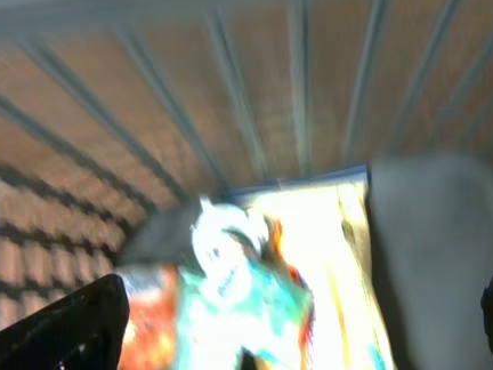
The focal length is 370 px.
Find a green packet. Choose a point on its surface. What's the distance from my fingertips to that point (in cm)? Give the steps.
Where the fingertips would meet: pixel (298, 296), depth ≈ 9.5 cm
Green packet: pixel (257, 324), depth ≈ 26.3 cm
Forward = object depth − fingertip depth = 26.3 − 9.5 = 16.8 cm
Right of the fingertips ≈ -3.1 cm
Down from the fingertips ≈ 7.9 cm
Straight-line distance = √(forward² + right² + down²) = √(16.8² + (-3.1)² + 7.9²) = 18.8 cm
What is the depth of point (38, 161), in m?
0.20
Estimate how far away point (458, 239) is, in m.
0.33
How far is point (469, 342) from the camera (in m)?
0.30
